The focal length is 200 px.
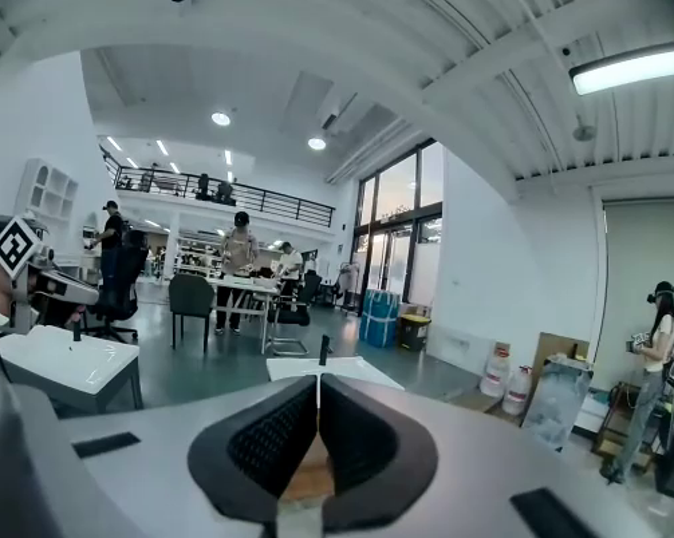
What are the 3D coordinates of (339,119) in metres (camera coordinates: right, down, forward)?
(0.123, -3.917, 4.686)

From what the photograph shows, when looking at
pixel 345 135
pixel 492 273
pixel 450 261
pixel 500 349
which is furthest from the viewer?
pixel 345 135

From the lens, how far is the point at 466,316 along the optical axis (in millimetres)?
2664

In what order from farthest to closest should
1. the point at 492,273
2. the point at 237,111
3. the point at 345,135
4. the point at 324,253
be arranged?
the point at 324,253, the point at 345,135, the point at 237,111, the point at 492,273

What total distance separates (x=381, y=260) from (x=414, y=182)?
2.072 meters

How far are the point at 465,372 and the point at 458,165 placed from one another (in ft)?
10.900

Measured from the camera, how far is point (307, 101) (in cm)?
449.4

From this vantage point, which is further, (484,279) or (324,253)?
(324,253)

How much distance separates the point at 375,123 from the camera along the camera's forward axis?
505.5 cm

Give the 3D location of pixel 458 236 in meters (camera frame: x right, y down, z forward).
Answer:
(1.957, -0.535, 3.016)

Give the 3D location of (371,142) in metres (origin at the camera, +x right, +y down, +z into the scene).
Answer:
(0.979, -3.435, 5.038)

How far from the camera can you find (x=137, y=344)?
1.396m

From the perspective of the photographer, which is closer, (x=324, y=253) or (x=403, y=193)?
(x=403, y=193)

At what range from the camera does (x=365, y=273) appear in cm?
557.8

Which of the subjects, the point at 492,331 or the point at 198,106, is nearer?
the point at 492,331

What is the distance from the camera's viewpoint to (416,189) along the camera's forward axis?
14.544 ft

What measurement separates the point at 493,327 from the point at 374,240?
12.426 feet

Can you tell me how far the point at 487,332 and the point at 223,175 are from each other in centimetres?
797.6

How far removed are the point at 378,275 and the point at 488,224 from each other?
294.3 cm

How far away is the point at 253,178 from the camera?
19.698 feet

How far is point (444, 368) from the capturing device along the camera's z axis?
245.8 centimetres

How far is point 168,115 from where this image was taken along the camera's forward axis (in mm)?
3980

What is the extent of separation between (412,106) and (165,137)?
7.256 metres
